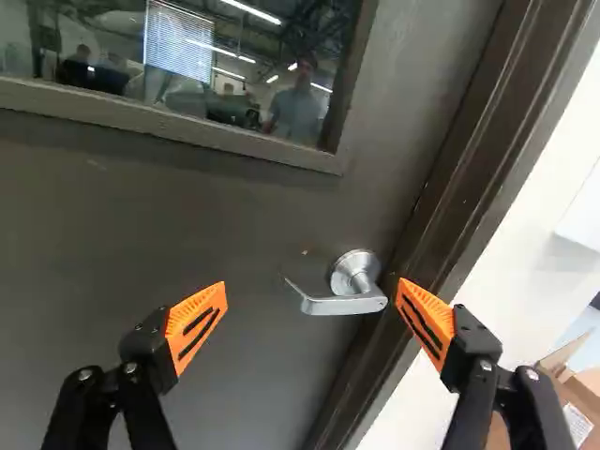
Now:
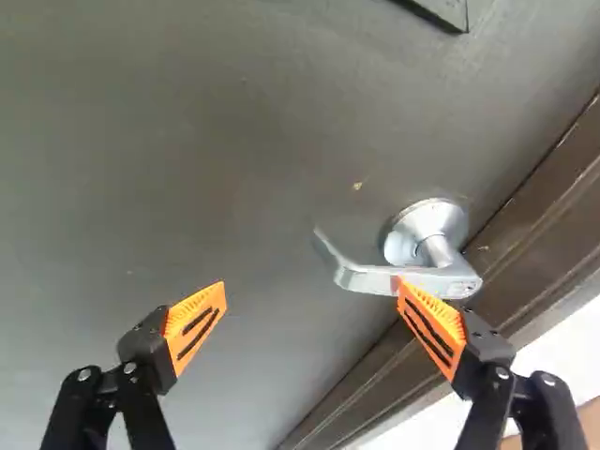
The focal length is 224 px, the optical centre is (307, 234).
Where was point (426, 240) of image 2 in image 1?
[355, 276]
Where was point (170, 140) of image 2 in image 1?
[186, 244]
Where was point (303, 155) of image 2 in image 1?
[269, 239]
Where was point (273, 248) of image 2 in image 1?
[255, 298]
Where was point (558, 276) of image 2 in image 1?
[430, 287]
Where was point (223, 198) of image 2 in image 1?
[220, 272]
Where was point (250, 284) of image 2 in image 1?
[241, 327]
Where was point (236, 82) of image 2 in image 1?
[227, 210]
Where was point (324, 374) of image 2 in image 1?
[308, 395]
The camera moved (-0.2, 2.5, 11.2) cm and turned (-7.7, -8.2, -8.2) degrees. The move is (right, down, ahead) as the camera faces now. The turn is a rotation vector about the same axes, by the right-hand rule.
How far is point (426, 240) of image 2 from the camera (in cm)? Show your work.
Match in image 1: (355, 276)
Lens distortion: small
With the camera's turn undone = (355, 276) rotated by (7.7, 8.2, 8.2) degrees = (384, 255)
Disparity in x = 384 - 426 = -42 px
Pixels from centre = 384 - 307 = 77 px
Depth = (focal length · move right - pixels from centre · move ahead) / disparity = (224 · (-0.2) - 77 · 11.2) / (-42) = (-44.8 - 862.4) / (-42) = -907.2 / (-42) = 21.6 cm
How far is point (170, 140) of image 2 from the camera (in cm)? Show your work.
Match in image 1: (186, 244)
Lens distortion: small
With the camera's turn undone = (186, 244) rotated by (7.7, 8.2, 8.2) degrees = (226, 200)
Disparity in y = 200 - 140 = 60 px
Pixels from centre = 200 - 234 = -34 px
Depth = (focal length · move down - pixels from centre · move ahead) / disparity = (224 · 2.5 - (-34) · 11.2) / 60 = (560 - (-380.8)) / 60 = 940.8 / 60 = 15.7 cm
